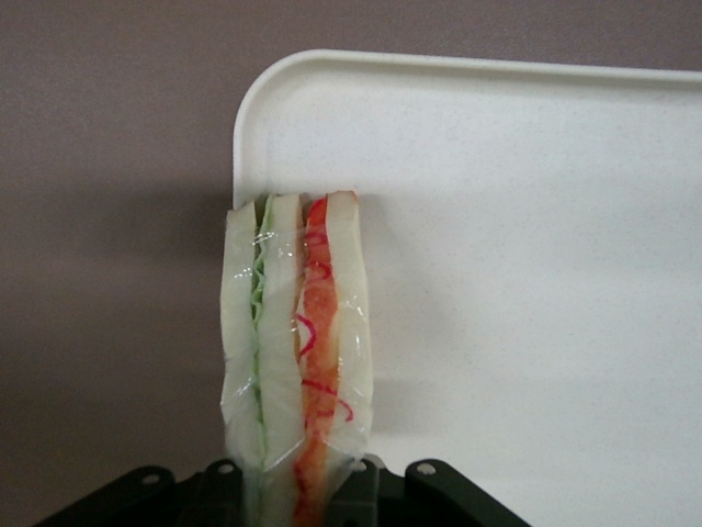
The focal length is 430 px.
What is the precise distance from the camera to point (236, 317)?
5.17 inches

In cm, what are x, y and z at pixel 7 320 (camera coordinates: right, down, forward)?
(-16.6, 2.4, 20.2)

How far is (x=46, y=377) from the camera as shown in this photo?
208mm

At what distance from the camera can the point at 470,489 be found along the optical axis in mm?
100

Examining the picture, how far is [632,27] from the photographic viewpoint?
0.524 ft

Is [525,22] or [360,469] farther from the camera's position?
[525,22]

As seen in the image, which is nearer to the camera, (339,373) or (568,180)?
(339,373)

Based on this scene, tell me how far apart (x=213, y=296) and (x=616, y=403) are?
0.624ft

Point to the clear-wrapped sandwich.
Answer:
[293,362]

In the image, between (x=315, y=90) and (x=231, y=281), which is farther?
(x=315, y=90)

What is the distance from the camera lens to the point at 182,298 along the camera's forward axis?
19.5 cm

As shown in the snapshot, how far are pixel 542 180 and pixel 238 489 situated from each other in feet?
0.51

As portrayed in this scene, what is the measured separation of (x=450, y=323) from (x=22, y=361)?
0.21 meters

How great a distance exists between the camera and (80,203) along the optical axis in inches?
7.38

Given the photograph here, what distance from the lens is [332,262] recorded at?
0.14m

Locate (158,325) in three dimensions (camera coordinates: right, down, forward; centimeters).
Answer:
(-9.2, 2.6, 19.9)

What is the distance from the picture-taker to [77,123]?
0.18 metres

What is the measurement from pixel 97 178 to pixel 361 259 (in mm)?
129
